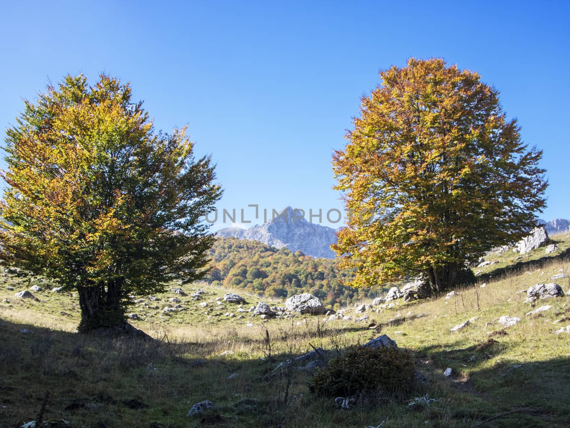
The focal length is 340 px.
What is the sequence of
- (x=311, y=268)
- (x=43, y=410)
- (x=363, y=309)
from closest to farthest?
1. (x=43, y=410)
2. (x=363, y=309)
3. (x=311, y=268)

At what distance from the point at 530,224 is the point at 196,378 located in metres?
18.2

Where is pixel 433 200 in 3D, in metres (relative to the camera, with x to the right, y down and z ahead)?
(7.47, -0.68, 17.09)

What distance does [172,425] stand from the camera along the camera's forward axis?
228 inches

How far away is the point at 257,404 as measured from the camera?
6825mm

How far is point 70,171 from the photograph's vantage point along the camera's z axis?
1520 cm

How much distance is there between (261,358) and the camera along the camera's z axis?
36.5 ft

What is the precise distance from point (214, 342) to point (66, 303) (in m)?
15.7

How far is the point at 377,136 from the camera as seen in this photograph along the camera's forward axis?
1866cm

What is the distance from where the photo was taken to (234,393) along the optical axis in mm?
7618

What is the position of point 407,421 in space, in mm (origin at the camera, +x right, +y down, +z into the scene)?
(1962, 3321, 5453)

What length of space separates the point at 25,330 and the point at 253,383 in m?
9.47

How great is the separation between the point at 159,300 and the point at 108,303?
12.1 meters

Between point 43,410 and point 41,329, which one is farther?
point 41,329

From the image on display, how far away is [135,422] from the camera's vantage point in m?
5.75

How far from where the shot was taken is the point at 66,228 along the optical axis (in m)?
14.8

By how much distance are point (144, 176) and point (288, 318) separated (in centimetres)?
1294

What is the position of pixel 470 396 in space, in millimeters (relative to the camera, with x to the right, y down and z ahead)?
(3586, 3537, 6545)

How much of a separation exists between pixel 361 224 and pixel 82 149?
13709 millimetres

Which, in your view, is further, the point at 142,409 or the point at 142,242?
the point at 142,242

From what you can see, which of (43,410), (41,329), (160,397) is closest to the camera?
(43,410)

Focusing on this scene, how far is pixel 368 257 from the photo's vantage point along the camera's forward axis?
17.8 m
